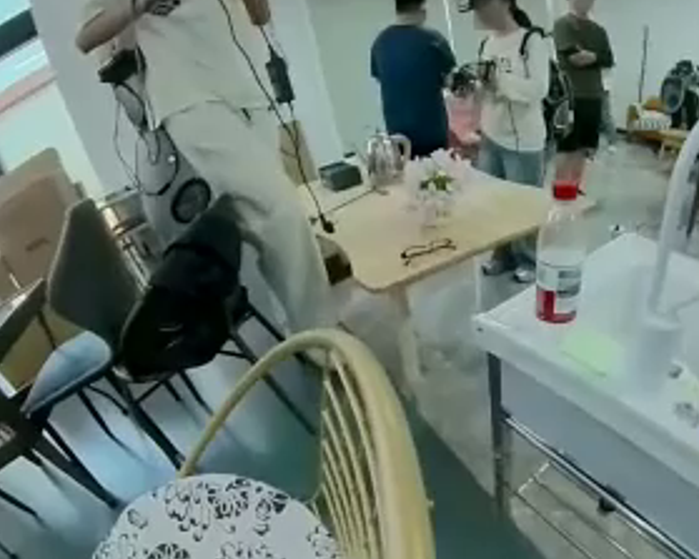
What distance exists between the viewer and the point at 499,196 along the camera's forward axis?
47.49 inches

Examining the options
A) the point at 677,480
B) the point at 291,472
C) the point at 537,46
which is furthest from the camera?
the point at 537,46

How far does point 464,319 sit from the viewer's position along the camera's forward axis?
75.76 inches

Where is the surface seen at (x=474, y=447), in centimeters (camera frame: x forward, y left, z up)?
(120.6, -44.1, -59.3)

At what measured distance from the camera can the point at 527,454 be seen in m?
0.887

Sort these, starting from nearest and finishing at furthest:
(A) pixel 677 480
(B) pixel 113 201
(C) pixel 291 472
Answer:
(A) pixel 677 480
(C) pixel 291 472
(B) pixel 113 201

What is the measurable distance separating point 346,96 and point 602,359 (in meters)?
4.497

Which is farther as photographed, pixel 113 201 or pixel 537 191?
pixel 113 201

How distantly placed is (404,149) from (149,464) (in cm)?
164.1

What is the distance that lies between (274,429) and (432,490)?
23.32 inches

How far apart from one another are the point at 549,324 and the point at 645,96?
5893mm

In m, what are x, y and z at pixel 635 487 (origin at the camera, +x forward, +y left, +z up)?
(0.364, -0.386, -0.266)

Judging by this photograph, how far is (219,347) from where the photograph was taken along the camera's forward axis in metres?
0.951

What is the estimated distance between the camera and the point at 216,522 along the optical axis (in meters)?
0.370

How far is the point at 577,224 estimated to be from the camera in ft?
1.400

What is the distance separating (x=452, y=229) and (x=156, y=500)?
92.9 cm

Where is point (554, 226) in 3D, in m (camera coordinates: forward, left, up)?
(0.439, -0.250, 0.077)

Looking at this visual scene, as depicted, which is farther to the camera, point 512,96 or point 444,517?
point 512,96

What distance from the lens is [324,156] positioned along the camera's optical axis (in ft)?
14.615

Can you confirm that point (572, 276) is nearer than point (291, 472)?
Yes

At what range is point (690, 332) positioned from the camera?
1.319ft

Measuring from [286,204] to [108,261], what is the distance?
1.905ft

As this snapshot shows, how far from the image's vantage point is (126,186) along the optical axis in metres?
3.567
